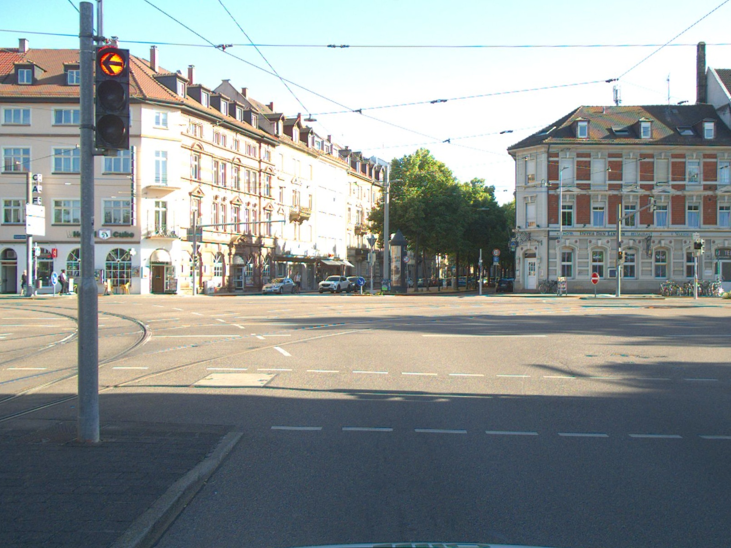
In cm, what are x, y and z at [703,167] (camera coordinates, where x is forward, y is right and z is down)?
(5724, 2671, -800)

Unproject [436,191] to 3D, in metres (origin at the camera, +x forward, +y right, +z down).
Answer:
(69.68, 6.68, -7.48)

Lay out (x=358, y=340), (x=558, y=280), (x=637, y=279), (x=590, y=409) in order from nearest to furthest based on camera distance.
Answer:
1. (x=590, y=409)
2. (x=358, y=340)
3. (x=558, y=280)
4. (x=637, y=279)

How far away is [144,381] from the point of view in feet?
31.7

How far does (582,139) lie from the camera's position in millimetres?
57132

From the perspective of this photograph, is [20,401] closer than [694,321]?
Yes

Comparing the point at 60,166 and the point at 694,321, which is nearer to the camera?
the point at 694,321

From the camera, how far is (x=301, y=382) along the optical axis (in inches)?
378

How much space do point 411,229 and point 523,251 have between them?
47.0 feet

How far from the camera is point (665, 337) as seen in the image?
16.7m

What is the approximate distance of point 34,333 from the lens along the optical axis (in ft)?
56.4

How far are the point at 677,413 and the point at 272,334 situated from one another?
33.9 feet

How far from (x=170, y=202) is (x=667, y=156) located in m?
39.4

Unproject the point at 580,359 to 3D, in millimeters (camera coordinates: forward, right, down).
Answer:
(12623, 3723, 1402)

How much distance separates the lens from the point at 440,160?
69.9m

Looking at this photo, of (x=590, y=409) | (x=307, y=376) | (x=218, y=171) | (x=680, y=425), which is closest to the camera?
(x=680, y=425)

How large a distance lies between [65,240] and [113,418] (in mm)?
54914

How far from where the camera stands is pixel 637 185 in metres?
57.2

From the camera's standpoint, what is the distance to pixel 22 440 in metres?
6.31

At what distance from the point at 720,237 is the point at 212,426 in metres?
58.3

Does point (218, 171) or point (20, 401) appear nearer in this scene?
point (20, 401)

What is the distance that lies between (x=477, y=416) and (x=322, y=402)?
1.80 metres

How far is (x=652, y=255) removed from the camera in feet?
187
